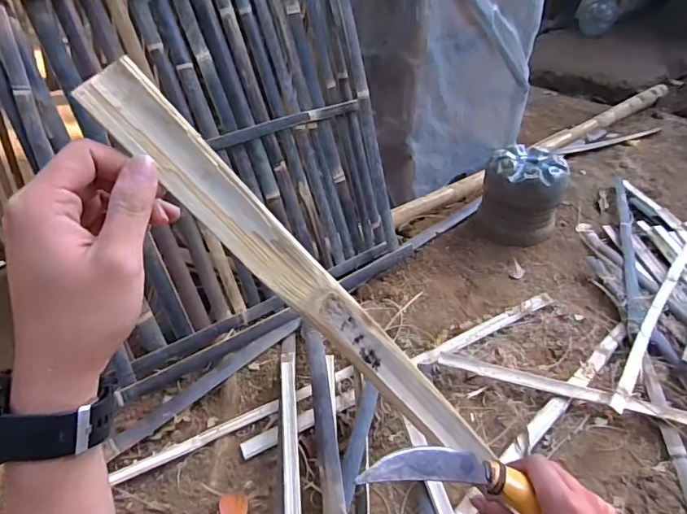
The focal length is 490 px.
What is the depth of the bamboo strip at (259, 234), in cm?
32.2
